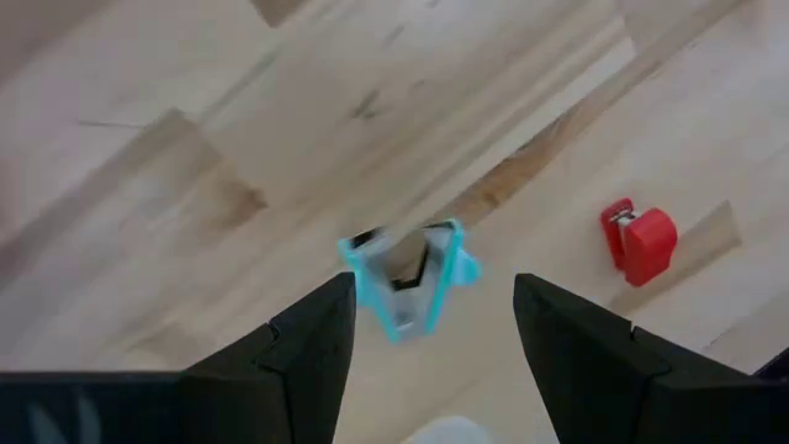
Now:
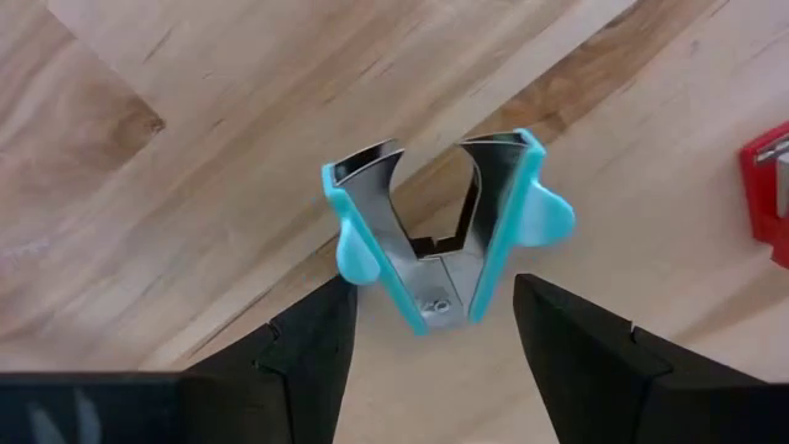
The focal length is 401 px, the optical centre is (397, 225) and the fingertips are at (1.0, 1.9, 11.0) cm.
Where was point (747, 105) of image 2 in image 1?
[601, 190]
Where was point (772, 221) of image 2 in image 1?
[622, 257]
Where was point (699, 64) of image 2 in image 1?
[572, 168]
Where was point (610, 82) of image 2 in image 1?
[524, 177]
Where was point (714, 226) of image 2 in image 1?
[591, 260]
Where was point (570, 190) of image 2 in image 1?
[500, 242]
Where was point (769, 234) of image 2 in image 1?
[622, 265]
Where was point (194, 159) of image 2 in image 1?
[281, 226]
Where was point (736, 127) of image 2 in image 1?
[597, 202]
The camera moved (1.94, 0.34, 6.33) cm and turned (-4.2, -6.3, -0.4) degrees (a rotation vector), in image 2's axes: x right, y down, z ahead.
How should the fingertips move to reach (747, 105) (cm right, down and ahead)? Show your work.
In image 1: (601, 190)
Lens distortion: small
With the camera's turn undone = (601, 190) rotated by (4.2, 6.3, 0.4) degrees = (663, 158)
Disparity in x = 663 - 747 = -84 px
Pixels from centre = 663 - 397 = 266 px
Depth = (focal length × move right - pixels from centre × move ahead) / disparity = (401 × 1.94 - 266 × 6.33) / (-84) = (777.94 - 1683.78) / (-84) = -905.84 / (-84) = 10.8 cm
Right of the camera ≈ 9.6 cm
Down from the camera ≈ -3.3 cm
Offset = (right, down, depth) - fingertips = (9.6, -3.3, 10.8) - (1.0, 1.9, 11.0) = (8.6, -5.2, -0.2) cm
Between the fingers? no
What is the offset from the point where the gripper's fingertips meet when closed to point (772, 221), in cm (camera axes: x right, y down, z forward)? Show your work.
In image 1: (622, 257)
Lens distortion: small
With the camera's turn undone = (622, 257) rotated by (4.2, 6.3, 0.4) degrees = (683, 231)
Disparity in x = 683 - 772 = -89 px
Pixels from centre = 683 - 397 = 286 px
Depth = (focal length × move right - pixels from centre × move ahead) / disparity = (401 × 1.94 - 286 × 6.33) / (-89) = (777.94 - 1810.38) / (-89) = -1032.44 / (-89) = 11.6 cm
Right of the camera ≈ 11.0 cm
Down from the camera ≈ -0.1 cm
Offset = (right, down, depth) - fingertips = (11.0, -0.1, 11.6) - (1.0, 1.9, 11.0) = (10.0, -2.0, 0.6) cm
Between the fingers? no
